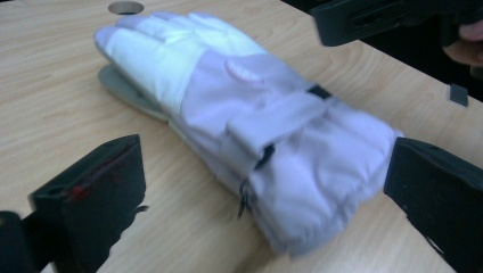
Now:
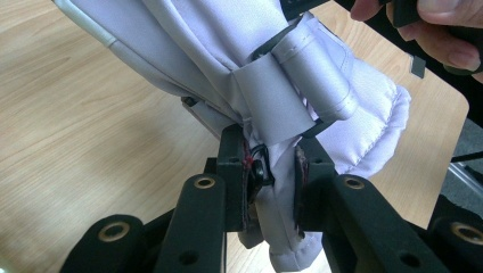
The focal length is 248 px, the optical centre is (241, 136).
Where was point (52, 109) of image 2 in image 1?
[9, 121]
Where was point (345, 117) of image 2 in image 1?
moved
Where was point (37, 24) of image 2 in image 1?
[32, 48]
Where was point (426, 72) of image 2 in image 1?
[470, 100]
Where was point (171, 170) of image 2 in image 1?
hidden
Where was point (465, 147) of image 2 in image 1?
out of view
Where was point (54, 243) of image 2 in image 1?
out of view
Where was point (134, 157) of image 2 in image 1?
hidden
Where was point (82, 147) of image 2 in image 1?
[23, 162]
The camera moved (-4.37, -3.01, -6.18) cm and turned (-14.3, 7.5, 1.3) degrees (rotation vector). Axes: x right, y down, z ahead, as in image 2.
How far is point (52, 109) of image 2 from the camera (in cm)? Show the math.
Same point in image 1: (9, 121)
Lens distortion: small
Without the rotation = (9, 121) rotated by (14.3, -7.5, -1.3) degrees = (-77, 56)
Shift in x = -77 - 52 = -129 px
Pixels from centre = -77 - 241 = -318 px
Depth = (focal length · move right - pixels from centre · move ahead) / shift = (248 · (-4.37) - (-318) · (-6.18)) / (-129) = (-1083.76 - 1965.24) / (-129) = -3049 / (-129) = 23.6 cm
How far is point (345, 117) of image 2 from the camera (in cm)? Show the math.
Same point in image 1: it moved, so can't triangulate
Depth ≈ 8.1 cm
